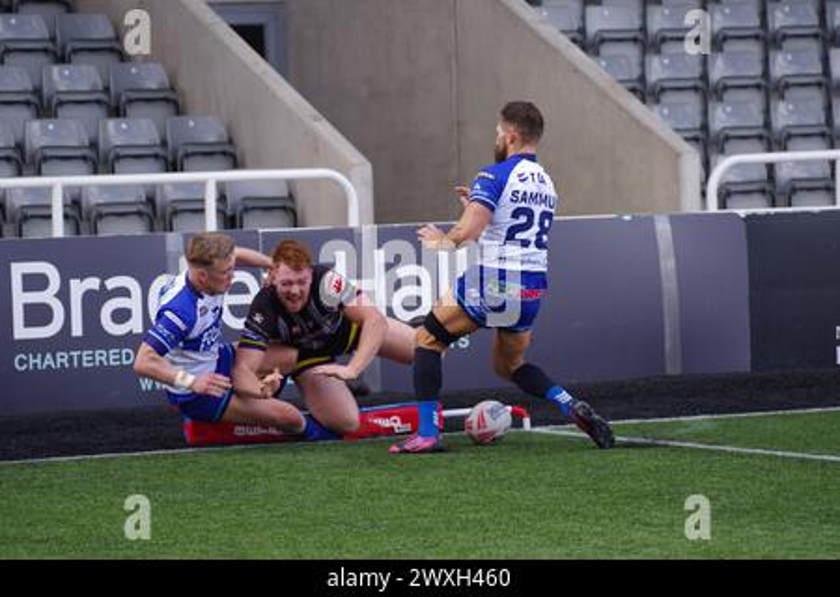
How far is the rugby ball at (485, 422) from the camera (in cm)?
1199.2
